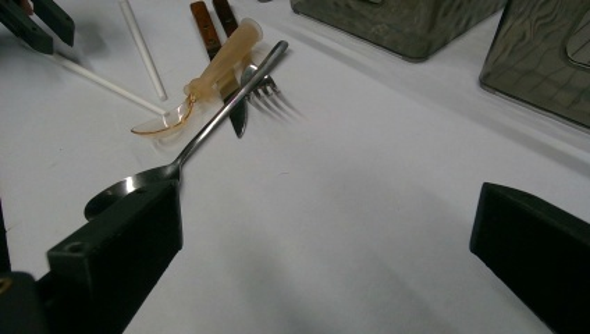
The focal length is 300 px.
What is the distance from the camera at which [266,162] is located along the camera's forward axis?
0.17m

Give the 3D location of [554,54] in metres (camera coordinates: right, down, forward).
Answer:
(0.132, -0.057, 0.153)

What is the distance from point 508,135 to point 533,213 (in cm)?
11.4

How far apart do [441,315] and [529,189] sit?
3.02 inches

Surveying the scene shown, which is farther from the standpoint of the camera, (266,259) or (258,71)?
(258,71)

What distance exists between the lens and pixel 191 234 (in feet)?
0.49

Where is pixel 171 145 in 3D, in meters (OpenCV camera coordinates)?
(-0.079, -0.014, 0.193)

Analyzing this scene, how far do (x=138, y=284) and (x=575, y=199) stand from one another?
6.85 inches

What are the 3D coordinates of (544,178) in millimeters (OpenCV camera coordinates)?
(119, 6, 143)

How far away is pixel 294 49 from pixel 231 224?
0.16 metres

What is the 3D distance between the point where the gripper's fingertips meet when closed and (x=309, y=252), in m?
0.04

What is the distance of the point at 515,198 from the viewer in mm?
76

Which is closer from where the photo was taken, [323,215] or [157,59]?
[323,215]

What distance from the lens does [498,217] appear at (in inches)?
3.12

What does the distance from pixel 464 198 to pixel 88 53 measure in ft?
1.13

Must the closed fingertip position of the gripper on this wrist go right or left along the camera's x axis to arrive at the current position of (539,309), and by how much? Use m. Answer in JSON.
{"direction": "right", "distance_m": 0.047}

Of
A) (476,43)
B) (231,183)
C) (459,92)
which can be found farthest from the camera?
(476,43)

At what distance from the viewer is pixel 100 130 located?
0.21 metres

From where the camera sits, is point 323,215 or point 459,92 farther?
point 459,92

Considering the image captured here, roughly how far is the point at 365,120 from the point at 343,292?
0.338ft

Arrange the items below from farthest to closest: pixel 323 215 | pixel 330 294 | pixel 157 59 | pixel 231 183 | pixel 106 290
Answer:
1. pixel 157 59
2. pixel 231 183
3. pixel 323 215
4. pixel 330 294
5. pixel 106 290

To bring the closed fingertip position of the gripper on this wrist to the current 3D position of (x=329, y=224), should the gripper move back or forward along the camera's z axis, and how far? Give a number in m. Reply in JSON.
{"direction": "forward", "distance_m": 0.031}

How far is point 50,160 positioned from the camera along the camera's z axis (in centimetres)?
20.0

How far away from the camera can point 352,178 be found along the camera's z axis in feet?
0.52

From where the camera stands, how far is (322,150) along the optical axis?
0.567 feet

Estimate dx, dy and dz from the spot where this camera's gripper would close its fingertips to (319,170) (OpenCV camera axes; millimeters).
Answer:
(4, -5, 52)

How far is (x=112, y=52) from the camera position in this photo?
290 millimetres
